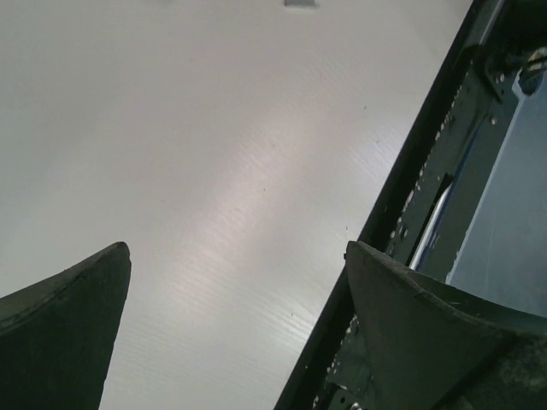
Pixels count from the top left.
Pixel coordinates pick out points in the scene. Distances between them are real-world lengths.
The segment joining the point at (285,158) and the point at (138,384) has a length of 0.21 m.
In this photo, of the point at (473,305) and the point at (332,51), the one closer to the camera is the point at (473,305).
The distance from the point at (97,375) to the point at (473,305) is 0.11 m.
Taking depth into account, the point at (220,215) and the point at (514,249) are 0.48 m apart.
